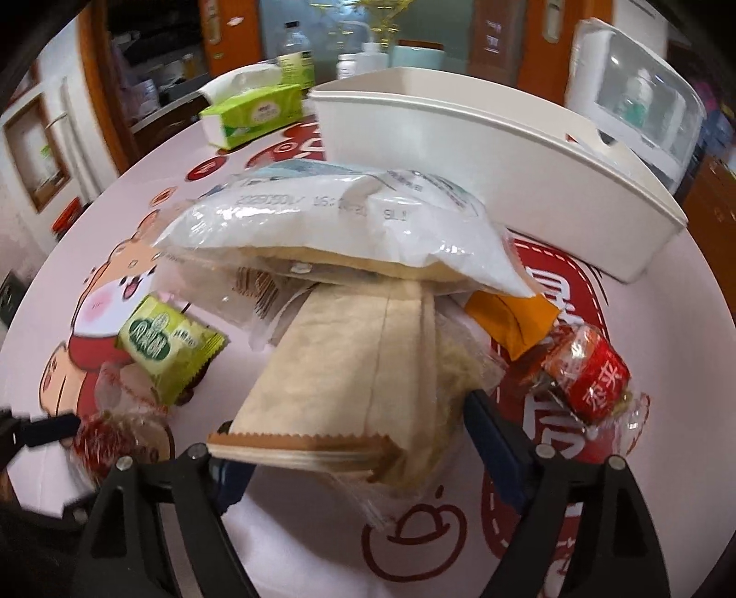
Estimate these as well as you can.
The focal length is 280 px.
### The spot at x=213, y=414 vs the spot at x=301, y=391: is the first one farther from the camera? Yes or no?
Yes.

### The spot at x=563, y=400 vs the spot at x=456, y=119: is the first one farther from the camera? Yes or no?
No.

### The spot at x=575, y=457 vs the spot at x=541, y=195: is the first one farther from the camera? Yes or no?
No.

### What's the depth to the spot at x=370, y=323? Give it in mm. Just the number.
99

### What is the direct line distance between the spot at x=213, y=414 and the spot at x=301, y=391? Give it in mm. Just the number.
79

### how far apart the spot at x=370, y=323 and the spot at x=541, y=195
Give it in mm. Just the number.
158

